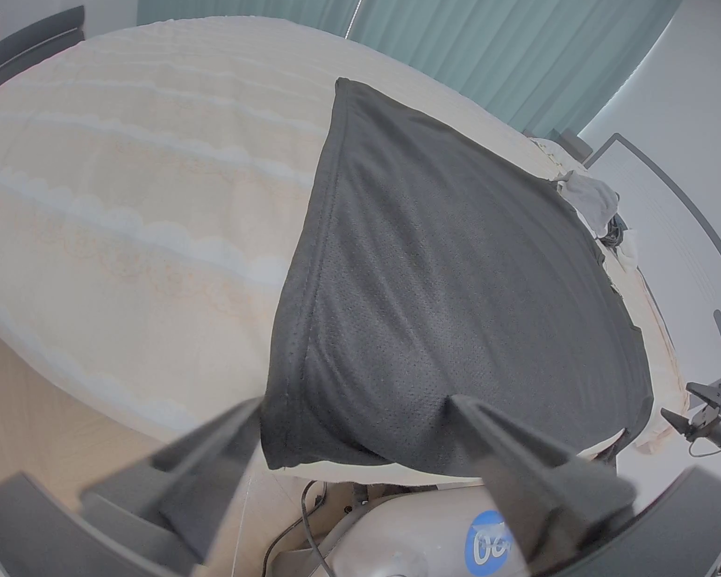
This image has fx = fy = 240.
Prompt: Figure out whether the spot at pixel x=547, y=161 or the spot at pixel x=260, y=278 is nearer the camera.
Response: The spot at pixel x=260, y=278.

Prompt: Figure out whether the spot at pixel x=173, y=332 or the spot at pixel x=323, y=272 is nearer the camera.
Response: The spot at pixel x=173, y=332.

Prompt: Figure out whether the spot at pixel x=195, y=197 or the spot at pixel x=287, y=134 is nearer the camera.
Response: The spot at pixel x=195, y=197.

Prompt: Quick one: depth of the spot at pixel x=198, y=242? Write numbers in words.
Response: Ten centimetres.

Prompt: Now find how far the spot at pixel x=547, y=161 is from the spot at pixel x=198, y=242. Write numbers in words.
Response: One hundred thirty-eight centimetres.

Prompt: Can you measure the spot at pixel x=287, y=134 to the spot at pixel x=195, y=197? Write numbers in words.
Response: Ten centimetres.

